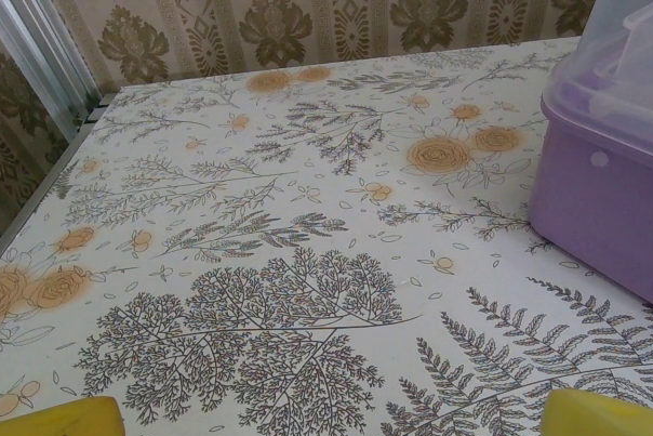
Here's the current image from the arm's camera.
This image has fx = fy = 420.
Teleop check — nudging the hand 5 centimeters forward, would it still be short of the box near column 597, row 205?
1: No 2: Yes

2

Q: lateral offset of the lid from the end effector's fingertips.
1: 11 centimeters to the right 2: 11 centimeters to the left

1

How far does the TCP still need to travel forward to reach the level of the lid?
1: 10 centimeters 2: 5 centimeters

1

